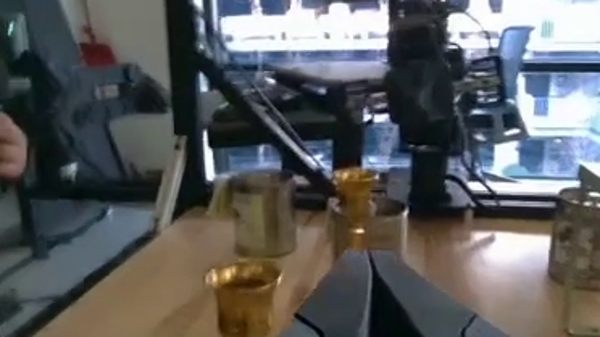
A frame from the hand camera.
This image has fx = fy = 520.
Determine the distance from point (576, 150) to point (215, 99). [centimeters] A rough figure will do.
About 316 centimeters
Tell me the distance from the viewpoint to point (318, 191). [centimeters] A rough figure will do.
About 79 centimeters
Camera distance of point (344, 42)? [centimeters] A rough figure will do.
About 320 centimeters
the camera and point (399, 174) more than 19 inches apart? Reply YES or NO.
YES
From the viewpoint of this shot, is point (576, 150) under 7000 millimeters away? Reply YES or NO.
YES
